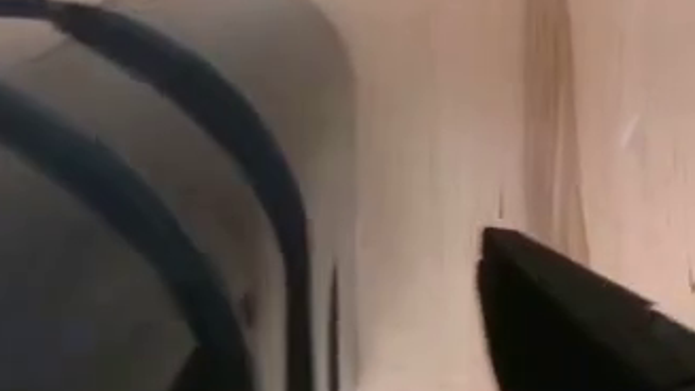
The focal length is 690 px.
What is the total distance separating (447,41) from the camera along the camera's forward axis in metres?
0.145

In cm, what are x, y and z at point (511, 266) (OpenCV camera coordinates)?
(2.1, 0.9, 9.3)

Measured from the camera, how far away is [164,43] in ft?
0.456

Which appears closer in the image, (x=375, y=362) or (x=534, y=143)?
(x=534, y=143)

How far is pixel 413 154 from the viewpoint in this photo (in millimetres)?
157

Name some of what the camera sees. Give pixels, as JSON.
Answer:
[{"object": "grey basket", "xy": [18, 211]}]

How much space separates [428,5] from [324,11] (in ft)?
0.072

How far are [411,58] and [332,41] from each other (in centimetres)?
1.7

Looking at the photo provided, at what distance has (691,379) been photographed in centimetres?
6.4

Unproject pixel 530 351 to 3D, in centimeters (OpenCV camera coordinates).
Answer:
(2.3, 1.9, 8.9)

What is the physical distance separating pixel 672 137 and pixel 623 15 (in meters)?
0.029

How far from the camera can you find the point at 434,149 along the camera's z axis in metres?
0.156

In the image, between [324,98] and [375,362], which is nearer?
[324,98]

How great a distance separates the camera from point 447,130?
0.153 m

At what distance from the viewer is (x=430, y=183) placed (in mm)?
160

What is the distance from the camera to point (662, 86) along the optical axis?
0.474ft
